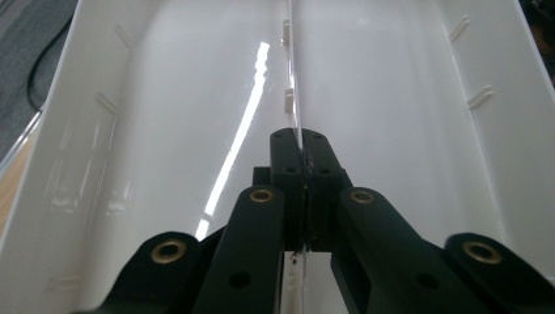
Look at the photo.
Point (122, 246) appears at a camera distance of 0.16 metres.
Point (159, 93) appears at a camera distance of 0.19 metres.
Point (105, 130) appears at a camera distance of 0.18 metres.
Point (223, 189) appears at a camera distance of 0.17 metres.
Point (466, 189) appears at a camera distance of 0.17 metres.
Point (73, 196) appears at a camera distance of 0.15 metres.
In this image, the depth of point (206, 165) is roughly 0.18 metres.
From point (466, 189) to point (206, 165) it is 0.16 metres.
